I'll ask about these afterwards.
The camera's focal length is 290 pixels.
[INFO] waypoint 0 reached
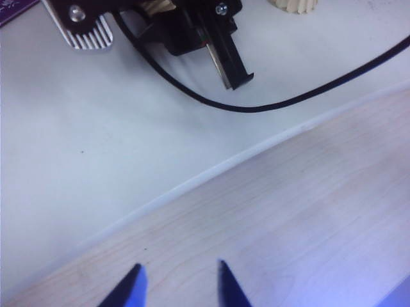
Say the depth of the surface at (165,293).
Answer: 22.6 centimeters
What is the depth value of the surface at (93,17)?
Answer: 16.8 centimeters
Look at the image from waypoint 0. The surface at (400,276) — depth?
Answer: 26.4 centimeters
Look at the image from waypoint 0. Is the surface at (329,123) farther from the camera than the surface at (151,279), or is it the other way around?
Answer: the surface at (329,123)
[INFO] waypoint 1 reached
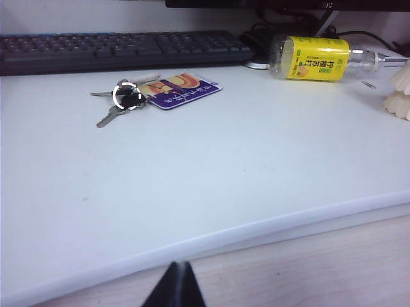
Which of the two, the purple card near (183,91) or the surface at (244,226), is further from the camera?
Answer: the purple card near (183,91)
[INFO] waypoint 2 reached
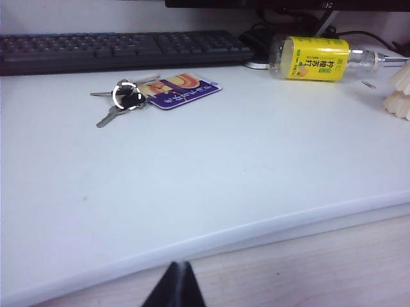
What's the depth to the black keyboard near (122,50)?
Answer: 42.9 centimeters
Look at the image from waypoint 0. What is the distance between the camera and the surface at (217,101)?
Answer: 24.8 centimeters
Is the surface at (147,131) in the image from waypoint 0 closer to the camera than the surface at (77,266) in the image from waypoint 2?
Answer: no
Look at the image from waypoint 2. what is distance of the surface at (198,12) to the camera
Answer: 54.0 centimeters
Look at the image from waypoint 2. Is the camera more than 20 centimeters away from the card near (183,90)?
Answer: yes
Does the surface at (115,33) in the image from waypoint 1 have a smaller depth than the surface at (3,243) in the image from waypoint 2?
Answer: no
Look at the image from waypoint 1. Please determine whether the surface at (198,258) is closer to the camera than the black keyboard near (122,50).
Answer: yes
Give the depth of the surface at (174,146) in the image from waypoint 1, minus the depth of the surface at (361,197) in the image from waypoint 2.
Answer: 3.9 centimeters
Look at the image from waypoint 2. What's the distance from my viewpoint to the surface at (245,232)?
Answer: 21.9 centimeters
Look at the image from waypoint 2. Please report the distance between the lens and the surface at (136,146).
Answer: 28.6 centimeters
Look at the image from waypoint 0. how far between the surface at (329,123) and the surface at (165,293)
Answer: 24.8 centimeters
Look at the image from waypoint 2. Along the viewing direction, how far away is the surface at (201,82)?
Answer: 41.3 centimeters
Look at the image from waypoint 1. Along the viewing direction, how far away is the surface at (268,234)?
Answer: 25.5 centimeters
